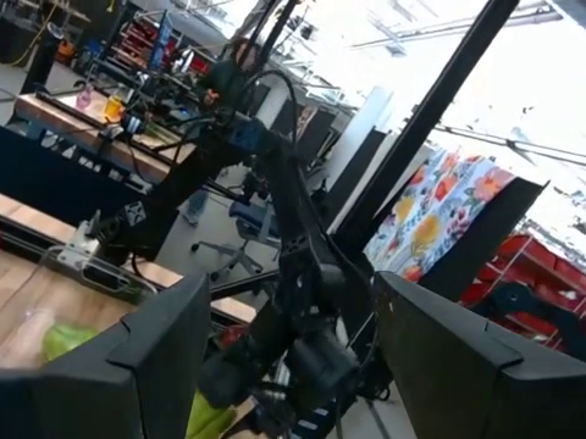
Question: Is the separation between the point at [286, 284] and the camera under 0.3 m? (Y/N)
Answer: N

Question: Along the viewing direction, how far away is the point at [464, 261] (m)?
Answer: 2.75 m

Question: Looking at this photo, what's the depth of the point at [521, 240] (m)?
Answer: 3.63 m

